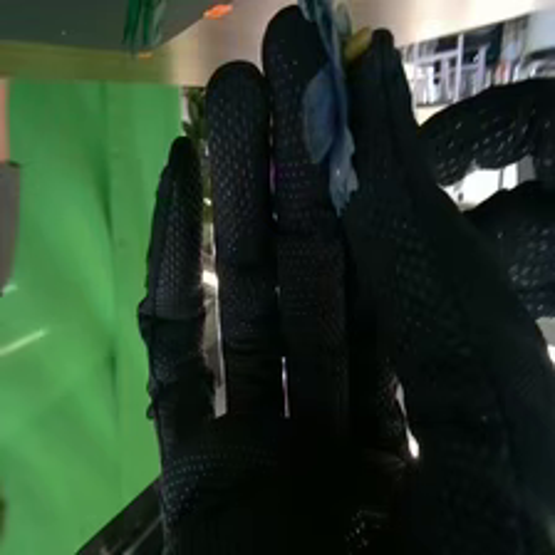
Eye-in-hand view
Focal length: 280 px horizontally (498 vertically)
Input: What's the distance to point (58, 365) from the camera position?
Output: about 1.093 m
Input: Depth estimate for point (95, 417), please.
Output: about 1.208 m
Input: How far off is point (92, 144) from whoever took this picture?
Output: about 1.125 m
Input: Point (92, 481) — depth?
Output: about 1.219 m
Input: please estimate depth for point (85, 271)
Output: about 1.139 m
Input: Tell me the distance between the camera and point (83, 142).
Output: about 1.099 m
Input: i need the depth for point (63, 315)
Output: about 1.091 m
